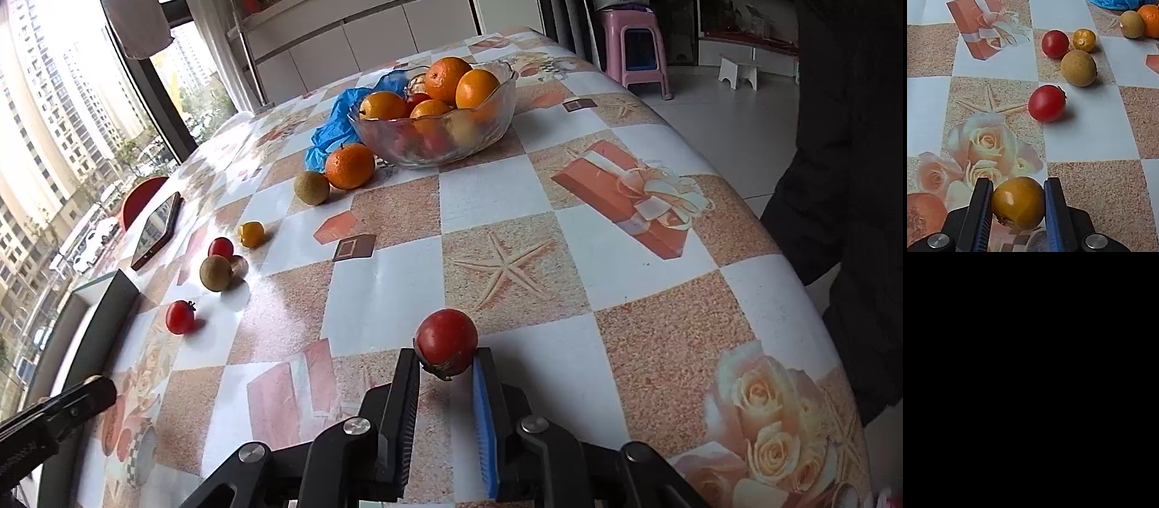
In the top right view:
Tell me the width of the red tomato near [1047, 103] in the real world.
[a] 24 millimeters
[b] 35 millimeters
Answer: [a]
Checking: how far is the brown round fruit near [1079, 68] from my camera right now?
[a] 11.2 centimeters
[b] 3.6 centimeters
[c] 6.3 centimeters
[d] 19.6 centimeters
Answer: [d]
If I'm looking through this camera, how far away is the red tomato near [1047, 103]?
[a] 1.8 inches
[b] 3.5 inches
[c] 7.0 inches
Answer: [c]
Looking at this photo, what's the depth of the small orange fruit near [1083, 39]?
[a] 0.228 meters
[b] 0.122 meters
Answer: [a]
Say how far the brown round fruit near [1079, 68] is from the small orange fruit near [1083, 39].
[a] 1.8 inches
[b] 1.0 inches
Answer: [a]
